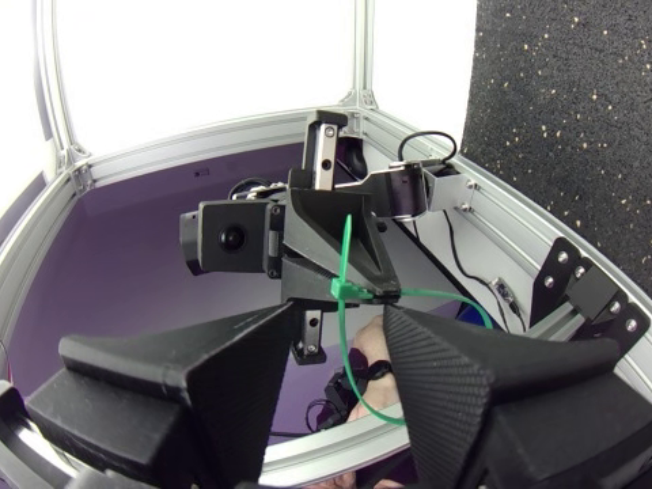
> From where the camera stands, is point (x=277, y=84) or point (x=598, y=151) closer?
point (x=598, y=151)
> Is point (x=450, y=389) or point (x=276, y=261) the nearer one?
point (x=450, y=389)
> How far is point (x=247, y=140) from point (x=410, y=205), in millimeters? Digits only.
436
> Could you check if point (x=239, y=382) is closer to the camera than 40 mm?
No.
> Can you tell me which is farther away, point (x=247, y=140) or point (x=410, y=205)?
point (x=247, y=140)
